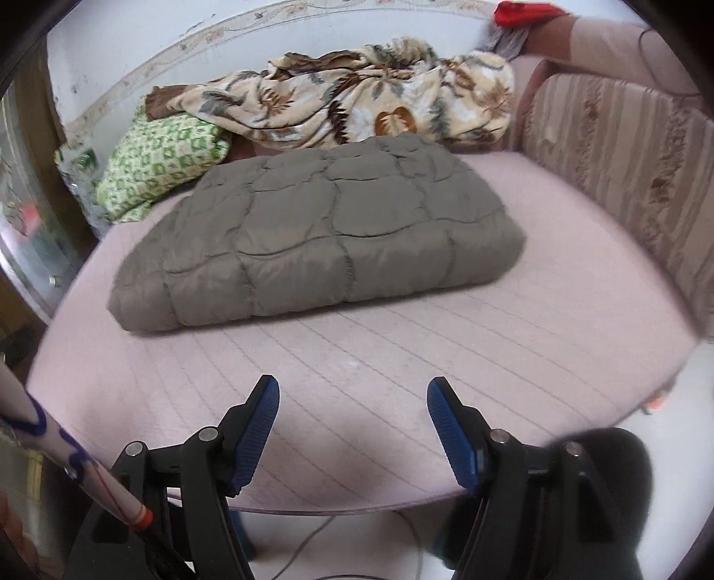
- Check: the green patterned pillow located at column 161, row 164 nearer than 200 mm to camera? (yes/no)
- no
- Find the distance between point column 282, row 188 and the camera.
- 296 mm
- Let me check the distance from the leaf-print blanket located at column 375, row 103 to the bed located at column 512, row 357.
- 680 mm
